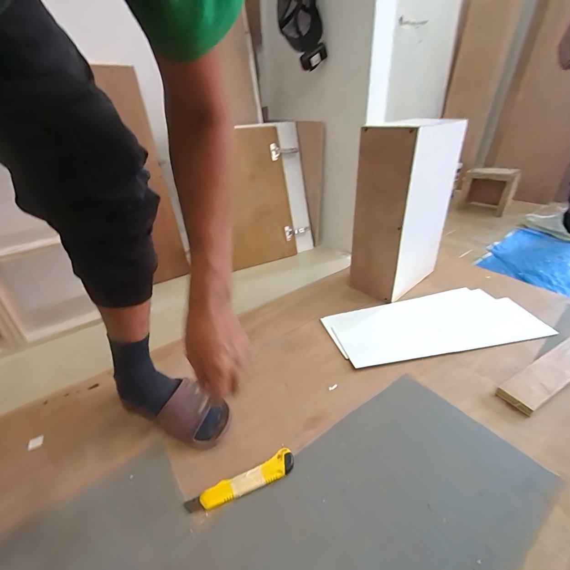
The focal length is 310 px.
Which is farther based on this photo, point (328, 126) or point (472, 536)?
point (328, 126)

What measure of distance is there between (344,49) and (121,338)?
1.145 metres

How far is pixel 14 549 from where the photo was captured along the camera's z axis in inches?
16.56

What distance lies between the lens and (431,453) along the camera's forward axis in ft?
1.655

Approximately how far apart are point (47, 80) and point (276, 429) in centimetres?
58.0

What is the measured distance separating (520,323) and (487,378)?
226 millimetres

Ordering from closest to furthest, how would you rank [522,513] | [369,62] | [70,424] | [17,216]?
1. [522,513]
2. [70,424]
3. [17,216]
4. [369,62]

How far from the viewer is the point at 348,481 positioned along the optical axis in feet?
1.589

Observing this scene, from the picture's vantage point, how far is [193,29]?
9.20 inches

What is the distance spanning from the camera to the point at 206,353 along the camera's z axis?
379 mm

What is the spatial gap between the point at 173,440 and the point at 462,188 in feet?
6.240

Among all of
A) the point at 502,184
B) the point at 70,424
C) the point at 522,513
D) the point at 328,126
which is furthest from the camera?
the point at 502,184

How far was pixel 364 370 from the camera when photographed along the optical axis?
0.650 m

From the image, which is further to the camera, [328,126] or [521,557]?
[328,126]

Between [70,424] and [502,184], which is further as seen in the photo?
[502,184]

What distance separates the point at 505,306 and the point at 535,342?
0.124 meters

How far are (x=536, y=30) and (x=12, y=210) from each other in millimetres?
2152

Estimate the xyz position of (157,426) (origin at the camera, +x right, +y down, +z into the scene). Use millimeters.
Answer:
(-228, 253, 553)

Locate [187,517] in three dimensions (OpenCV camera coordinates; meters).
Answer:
(-0.139, 0.331, 0.440)

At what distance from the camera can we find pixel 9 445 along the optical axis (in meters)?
0.555

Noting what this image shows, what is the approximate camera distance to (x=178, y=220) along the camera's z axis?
4.057ft

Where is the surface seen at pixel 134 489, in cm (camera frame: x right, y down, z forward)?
(-23.1, 31.4, 47.6)

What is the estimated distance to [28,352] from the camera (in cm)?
96.5
